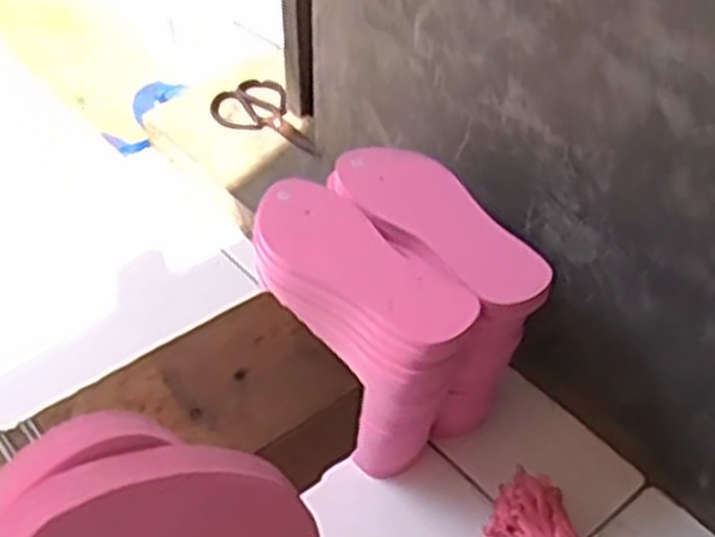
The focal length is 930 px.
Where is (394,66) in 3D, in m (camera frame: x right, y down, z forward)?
(0.038, -0.204, 0.951)

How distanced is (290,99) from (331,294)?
486 mm

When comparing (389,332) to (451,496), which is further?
(451,496)

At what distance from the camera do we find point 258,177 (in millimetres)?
1139

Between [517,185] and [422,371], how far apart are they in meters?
0.226

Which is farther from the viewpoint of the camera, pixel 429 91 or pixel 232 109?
pixel 232 109

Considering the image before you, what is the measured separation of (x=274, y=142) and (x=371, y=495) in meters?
0.491

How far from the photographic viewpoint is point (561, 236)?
2.833 feet

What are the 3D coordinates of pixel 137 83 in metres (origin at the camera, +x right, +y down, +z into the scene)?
(-0.366, -0.307, 1.566)

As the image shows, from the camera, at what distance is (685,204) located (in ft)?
2.413

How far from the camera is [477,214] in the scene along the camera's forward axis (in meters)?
0.852

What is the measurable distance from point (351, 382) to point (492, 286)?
50.0cm

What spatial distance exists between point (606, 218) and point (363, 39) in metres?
0.329

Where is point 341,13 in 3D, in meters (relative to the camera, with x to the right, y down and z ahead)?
(-0.016, -0.266, 0.986)

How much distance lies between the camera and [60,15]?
1770mm

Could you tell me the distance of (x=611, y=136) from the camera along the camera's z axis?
2.518 feet

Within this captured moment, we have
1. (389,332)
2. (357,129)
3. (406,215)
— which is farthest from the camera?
(357,129)

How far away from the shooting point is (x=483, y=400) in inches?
34.65

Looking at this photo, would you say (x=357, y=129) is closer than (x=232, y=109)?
Yes

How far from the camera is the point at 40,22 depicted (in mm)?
1791

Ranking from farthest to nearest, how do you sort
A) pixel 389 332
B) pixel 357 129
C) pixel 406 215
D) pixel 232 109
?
pixel 232 109 > pixel 357 129 > pixel 406 215 > pixel 389 332

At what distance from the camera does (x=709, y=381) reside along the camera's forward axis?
0.782 meters

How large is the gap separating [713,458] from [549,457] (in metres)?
0.160
